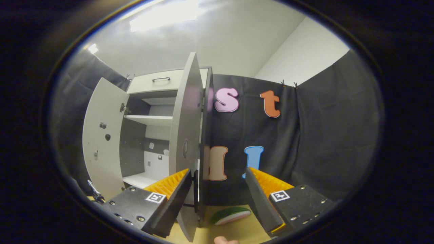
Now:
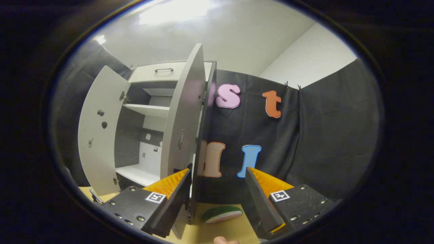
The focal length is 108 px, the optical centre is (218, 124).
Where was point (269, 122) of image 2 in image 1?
[269, 122]
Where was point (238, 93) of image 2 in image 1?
[236, 96]
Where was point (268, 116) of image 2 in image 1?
[267, 116]
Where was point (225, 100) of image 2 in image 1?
[224, 104]
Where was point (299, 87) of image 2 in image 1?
[295, 84]
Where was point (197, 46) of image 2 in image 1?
[192, 54]
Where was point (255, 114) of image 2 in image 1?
[254, 116]
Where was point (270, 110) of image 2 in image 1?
[269, 111]
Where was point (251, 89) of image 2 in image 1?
[249, 91]
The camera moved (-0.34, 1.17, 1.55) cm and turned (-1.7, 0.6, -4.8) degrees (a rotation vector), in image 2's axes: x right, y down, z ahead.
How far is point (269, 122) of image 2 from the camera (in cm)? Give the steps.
Match in image 1: (269, 122)
Lens distortion: too large to triangulate
Depth ~ 78.9 cm
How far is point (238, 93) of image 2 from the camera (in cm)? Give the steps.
Match in image 1: (236, 96)
Lens distortion: too large to triangulate
Depth ~ 83.4 cm
